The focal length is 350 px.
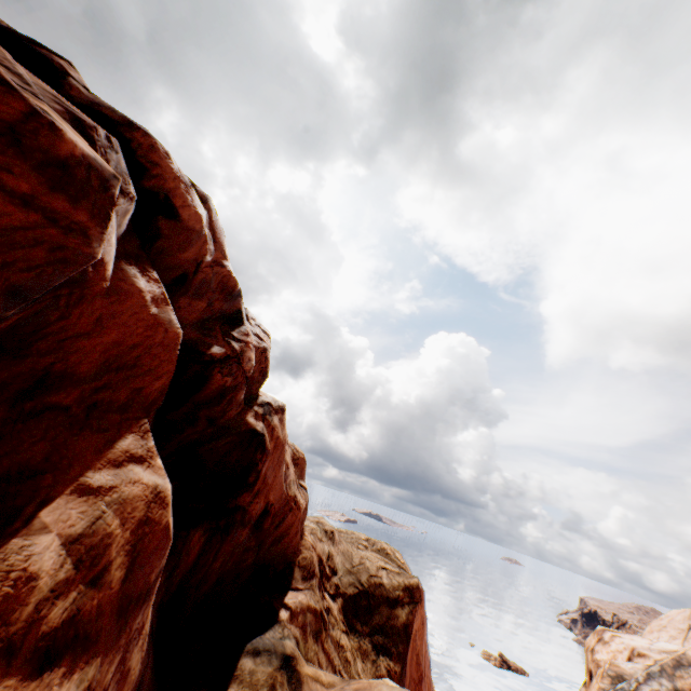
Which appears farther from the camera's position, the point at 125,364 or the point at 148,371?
the point at 148,371

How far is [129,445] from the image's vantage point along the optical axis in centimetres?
545

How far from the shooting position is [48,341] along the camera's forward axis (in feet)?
14.1

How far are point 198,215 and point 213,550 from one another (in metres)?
8.47

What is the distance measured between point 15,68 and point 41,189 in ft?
5.14

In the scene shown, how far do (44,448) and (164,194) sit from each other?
469cm

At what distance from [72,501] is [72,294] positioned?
251cm

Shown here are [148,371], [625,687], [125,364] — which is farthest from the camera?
[625,687]

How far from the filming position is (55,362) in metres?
4.45

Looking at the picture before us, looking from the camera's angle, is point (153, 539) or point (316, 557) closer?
point (153, 539)

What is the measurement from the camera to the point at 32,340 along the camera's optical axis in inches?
163

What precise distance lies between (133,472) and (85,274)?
2.96 meters

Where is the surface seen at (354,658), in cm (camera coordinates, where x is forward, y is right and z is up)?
(1302, 35, -1178)

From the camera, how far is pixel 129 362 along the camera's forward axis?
5574 mm

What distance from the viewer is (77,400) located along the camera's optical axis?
483 centimetres

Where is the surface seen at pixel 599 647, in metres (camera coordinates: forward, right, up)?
(30.11, 22.16, -26.30)

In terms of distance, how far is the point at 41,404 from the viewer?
4.44 metres

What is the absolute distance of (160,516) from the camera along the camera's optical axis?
539 centimetres

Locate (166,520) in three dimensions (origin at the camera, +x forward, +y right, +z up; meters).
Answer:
(5.51, -2.85, -2.80)

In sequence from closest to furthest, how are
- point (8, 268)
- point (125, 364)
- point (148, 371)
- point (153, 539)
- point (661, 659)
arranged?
point (8, 268) < point (153, 539) < point (125, 364) < point (148, 371) < point (661, 659)

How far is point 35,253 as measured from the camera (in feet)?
9.75

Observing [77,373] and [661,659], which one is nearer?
[77,373]

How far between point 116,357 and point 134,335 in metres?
0.43
